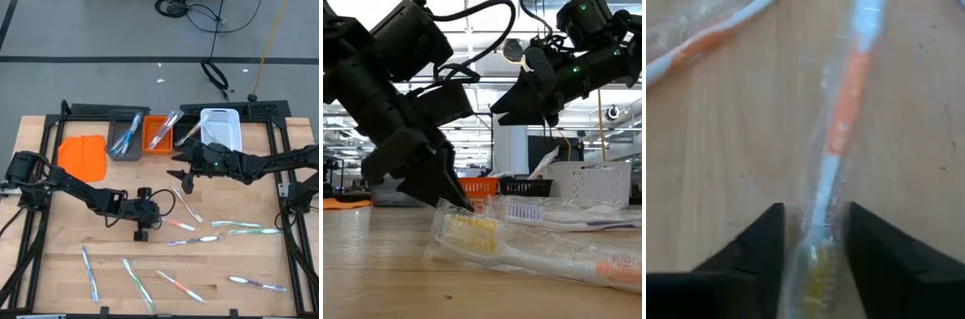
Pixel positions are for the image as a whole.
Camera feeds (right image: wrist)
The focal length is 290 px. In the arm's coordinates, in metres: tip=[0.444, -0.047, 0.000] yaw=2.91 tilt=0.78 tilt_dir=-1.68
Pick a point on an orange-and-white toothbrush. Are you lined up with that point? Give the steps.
Orange-and-white toothbrush: pixel (841, 115)
Spot straight below the gripper: (812, 214)
Offset right in the image ≈ 0.015 m
Offset up in the image ≈ 0.042 m
Image right, in the arm's axes = (cos(yaw), sin(yaw)) = (cos(2.91), sin(2.91)) = (-0.973, 0.230)
Image up, in the arm's axes = (-sin(yaw), cos(yaw)) = (-0.230, -0.973)
Move = offset right · image right + offset up · image up = 0.015 · (-0.973, 0.230) + 0.042 · (-0.230, -0.973) = (-0.024, -0.037) m
Target = tip + move = (0.444, -0.047) + (-0.024, -0.037) = (0.420, -0.084) m
Distance to move = √((-0.024)² + (-0.037)²) = 0.044 m
Lined up (within 0.02 m)? 0.044 ≥ 0.02, so no
